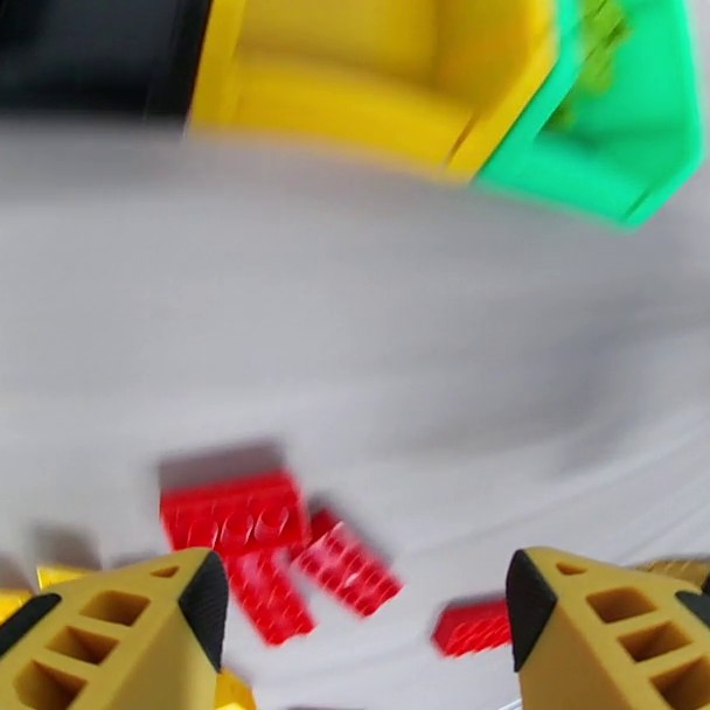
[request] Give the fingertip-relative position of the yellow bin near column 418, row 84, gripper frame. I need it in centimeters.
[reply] right by 3.1, up by 9.9 and forward by 18.5
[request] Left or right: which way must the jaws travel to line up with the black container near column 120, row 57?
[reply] left
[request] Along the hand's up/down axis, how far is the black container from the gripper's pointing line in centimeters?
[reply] up by 11.1
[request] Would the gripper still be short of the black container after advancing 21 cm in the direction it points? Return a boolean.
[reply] False
